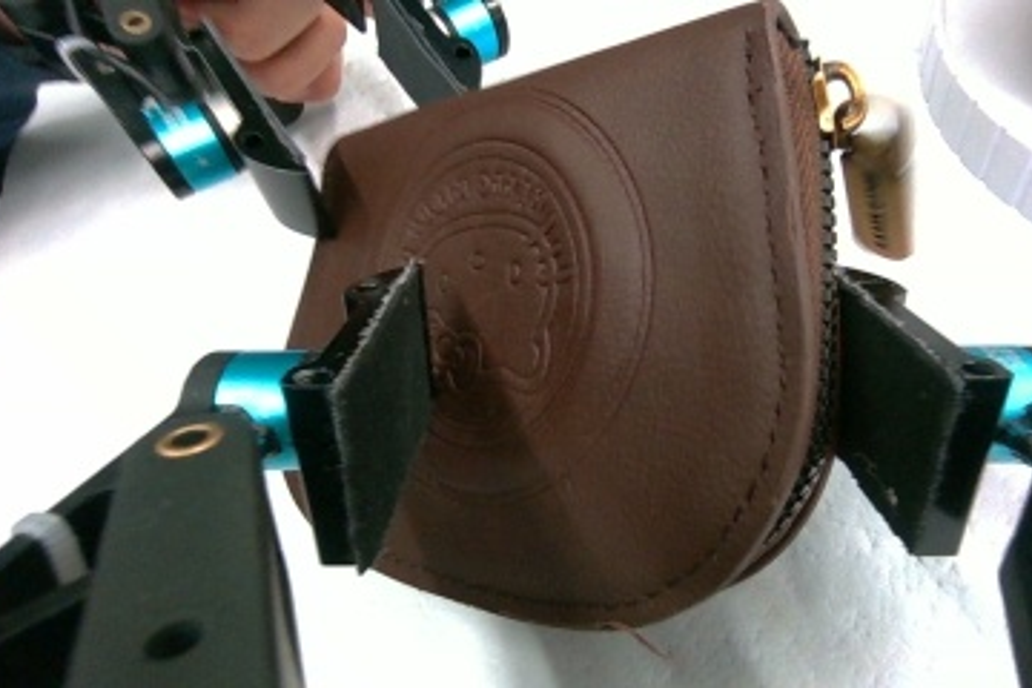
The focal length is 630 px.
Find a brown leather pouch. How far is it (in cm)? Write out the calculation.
Location: (600, 193)
Opposite edges: (513, 83), (681, 610)
Apparent size = √((681 − 513)² + (610 − 83)²) = 553 px
True size ≈ 7.5 cm
Depth = focal length × true size / apparent size = 630 × 7.5 / 553 = 8.5 cm
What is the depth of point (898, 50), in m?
0.17
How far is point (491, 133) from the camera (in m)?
0.09
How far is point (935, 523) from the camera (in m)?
0.07
